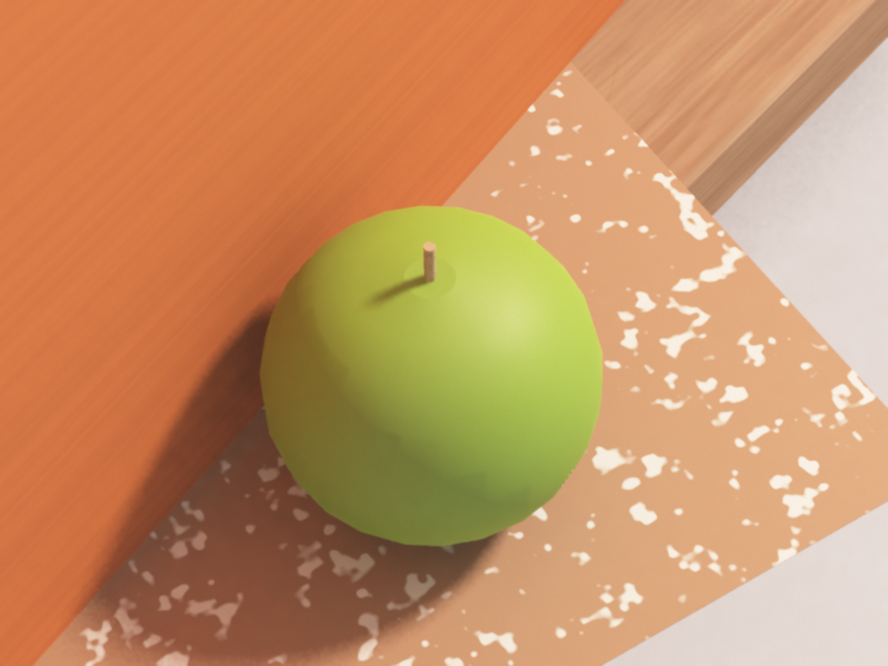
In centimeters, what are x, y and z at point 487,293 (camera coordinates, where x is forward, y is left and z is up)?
(39.9, -0.9, 0.8)

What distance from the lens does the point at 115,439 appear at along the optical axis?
1.339ft

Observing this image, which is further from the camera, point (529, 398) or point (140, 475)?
point (140, 475)

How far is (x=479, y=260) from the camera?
40.4cm

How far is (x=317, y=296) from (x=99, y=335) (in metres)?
0.048

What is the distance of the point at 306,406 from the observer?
0.401 metres

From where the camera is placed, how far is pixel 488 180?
0.507 meters

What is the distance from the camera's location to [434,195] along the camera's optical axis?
0.495m

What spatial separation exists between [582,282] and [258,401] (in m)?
0.088

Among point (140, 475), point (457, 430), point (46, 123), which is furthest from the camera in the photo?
point (140, 475)

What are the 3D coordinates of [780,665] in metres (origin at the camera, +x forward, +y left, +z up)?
(1.370, -0.238, -0.235)

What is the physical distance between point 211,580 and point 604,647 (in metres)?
0.089

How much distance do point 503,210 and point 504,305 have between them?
0.106 m

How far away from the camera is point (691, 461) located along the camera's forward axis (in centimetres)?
45.5

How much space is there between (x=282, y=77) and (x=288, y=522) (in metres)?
0.107

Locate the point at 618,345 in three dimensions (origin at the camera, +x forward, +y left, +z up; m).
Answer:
(0.475, -0.043, -0.003)

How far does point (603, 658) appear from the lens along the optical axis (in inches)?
16.70

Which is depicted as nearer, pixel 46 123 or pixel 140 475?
pixel 46 123

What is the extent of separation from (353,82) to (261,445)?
0.297 ft

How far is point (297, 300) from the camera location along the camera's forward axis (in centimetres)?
41.0

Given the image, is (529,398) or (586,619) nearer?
(529,398)

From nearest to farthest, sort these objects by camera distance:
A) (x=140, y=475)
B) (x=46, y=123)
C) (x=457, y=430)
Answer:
1. (x=46, y=123)
2. (x=457, y=430)
3. (x=140, y=475)

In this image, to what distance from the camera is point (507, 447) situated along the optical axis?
0.397 metres
